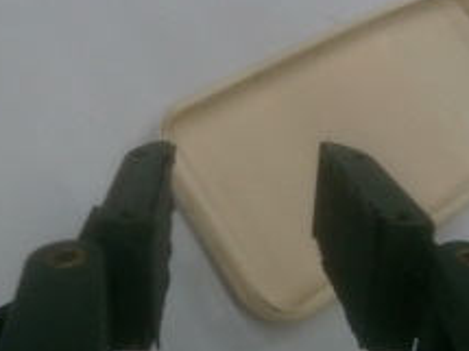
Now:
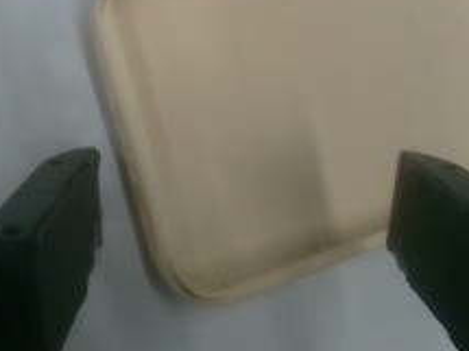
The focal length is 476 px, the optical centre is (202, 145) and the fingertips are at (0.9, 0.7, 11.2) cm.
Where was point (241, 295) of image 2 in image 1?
[318, 307]
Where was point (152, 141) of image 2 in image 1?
[217, 214]
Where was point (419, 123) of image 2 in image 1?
[395, 160]
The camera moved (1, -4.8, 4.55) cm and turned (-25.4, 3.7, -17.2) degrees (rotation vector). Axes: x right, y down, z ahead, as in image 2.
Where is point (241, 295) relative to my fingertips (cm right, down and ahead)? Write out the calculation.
In image 1: (318, 307)
Lens distortion: small
Without the rotation = (318, 307) rotated by (25.4, -3.7, 17.2) degrees = (261, 113)
Shift in y = 113 - 295 = -182 px
Pixels from centre = 113 - 145 = -32 px
Depth = (focal length * move down - pixels from centre * move ahead) / shift = (476 * (-4.8) - (-32) * 4.55) / (-182) = (-2284.8 - (-145.6)) / (-182) = -2139.2 / (-182) = 11.8 cm
Right of the camera = (x - centre x) * depth / focal length = (241 - 202) * 11.8 / 476 = 1.0 cm
Down from the camera = (y - centre y) * depth / focal length = (295 - 145) * 11.8 / 476 = 3.7 cm
Offset = (right, down, depth) - fingertips = (1.0, 3.7, 11.8) - (0.9, 0.7, 11.2) = (0.1, 3.0, 0.6) cm
Between the fingers? no
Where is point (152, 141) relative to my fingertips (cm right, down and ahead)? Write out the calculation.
In image 1: (217, 214)
Lens distortion: small
Without the rotation = (217, 214) rotated by (25.4, -3.7, 17.2) degrees = (197, -2)
Shift in y = -2 - 141 = -143 px
Pixels from centre = -2 - 145 = -147 px
Depth = (focal length * move down - pixels from centre * move ahead) / shift = (476 * (-4.8) - (-147) * 4.55) / (-143) = (-2284.8 - (-668.85)) / (-143) = -1615.95 / (-143) = 11.3 cm
Right of the camera = (x - centre x) * depth / focal length = (152 - 202) * 11.3 / 476 = -1.2 cm
Down from the camera = (y - centre y) * depth / focal length = (141 - 145) * 11.3 / 476 = -0.1 cm
Offset = (right, down, depth) - fingertips = (-1.2, -0.1, 11.3) - (0.9, 0.7, 11.2) = (-2.1, -0.8, 0.1) cm
Between the fingers? maybe
